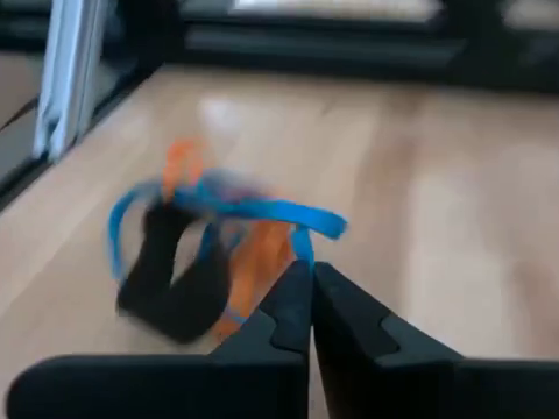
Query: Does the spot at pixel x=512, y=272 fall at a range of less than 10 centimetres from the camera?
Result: No
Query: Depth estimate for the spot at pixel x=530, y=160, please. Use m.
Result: 0.184 metres
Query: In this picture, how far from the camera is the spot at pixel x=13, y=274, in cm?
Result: 15.3 centimetres
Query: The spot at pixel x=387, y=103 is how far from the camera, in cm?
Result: 22.9 centimetres
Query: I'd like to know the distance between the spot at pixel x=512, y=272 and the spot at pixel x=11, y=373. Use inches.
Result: 7.0 inches
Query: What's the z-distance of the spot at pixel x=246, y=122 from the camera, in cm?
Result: 22.3 centimetres
